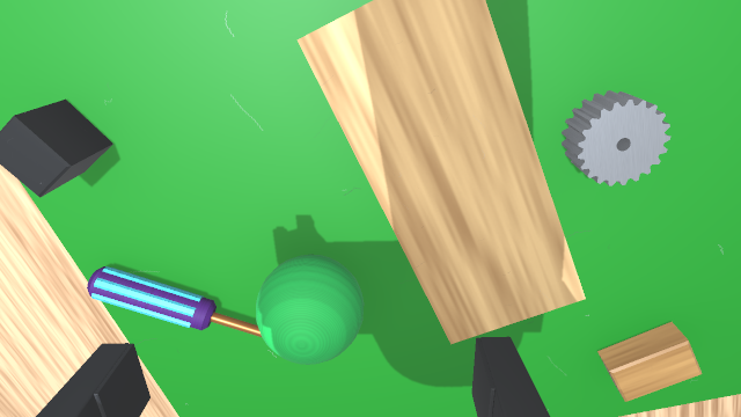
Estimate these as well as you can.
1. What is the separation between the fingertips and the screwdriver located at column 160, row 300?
0.203 m
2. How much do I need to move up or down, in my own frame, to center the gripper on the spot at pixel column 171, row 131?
up: 0.016 m
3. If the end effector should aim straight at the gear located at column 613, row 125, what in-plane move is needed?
right: 0.132 m and up: 0.027 m
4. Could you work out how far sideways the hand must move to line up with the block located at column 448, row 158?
right: 0.044 m
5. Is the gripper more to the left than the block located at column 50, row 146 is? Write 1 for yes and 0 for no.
0
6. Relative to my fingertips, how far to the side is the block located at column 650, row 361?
right: 0.189 m
